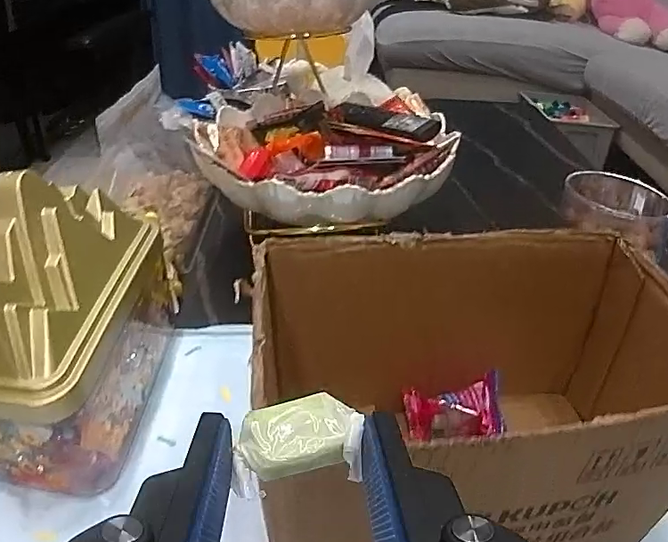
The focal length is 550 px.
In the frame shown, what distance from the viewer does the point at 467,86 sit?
72.04 inches

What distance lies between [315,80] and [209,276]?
461 millimetres

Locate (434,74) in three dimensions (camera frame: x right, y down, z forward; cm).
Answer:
(35.9, -69.3, 182.8)

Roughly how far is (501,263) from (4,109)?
186.1 centimetres

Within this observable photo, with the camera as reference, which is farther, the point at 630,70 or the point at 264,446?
the point at 630,70

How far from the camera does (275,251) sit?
11.96 inches

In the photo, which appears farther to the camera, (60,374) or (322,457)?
(60,374)

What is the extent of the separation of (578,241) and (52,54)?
192.0 cm

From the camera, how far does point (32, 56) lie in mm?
1594

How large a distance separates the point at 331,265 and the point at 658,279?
0.644 feet

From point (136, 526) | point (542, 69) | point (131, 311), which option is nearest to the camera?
point (136, 526)

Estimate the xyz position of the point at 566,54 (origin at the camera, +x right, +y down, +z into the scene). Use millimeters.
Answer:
(834, -767, 1716)

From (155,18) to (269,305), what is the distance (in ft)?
8.092

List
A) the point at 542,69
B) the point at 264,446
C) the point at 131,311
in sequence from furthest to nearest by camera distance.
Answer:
the point at 542,69, the point at 131,311, the point at 264,446

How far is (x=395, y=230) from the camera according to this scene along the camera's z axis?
2.032ft

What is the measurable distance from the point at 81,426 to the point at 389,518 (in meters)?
0.278

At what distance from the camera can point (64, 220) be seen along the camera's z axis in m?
0.325

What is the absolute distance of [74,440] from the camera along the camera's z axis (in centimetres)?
30.2

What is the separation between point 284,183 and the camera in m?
0.460

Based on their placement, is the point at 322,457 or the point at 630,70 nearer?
the point at 322,457

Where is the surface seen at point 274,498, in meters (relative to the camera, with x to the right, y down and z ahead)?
(-0.022, 0.089, 0.201)

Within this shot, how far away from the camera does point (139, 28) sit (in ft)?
7.062

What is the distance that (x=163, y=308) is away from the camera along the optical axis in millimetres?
442
